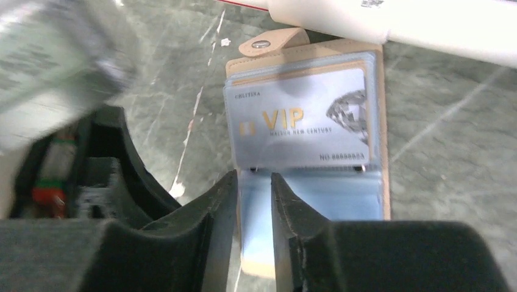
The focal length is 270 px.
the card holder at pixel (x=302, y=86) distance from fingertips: 6.1 cm
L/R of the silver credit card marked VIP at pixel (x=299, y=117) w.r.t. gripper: right
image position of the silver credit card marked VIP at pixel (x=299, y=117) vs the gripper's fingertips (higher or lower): higher
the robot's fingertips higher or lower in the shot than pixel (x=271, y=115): lower
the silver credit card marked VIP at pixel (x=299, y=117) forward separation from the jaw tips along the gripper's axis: 3.4 cm
